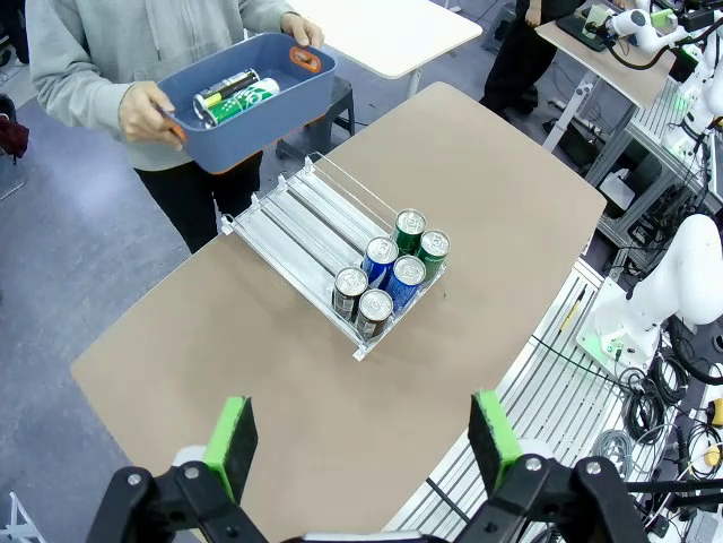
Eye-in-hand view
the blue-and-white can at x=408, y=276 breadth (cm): 4.6
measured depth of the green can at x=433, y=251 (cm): 64.8
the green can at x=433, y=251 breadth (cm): 4.4
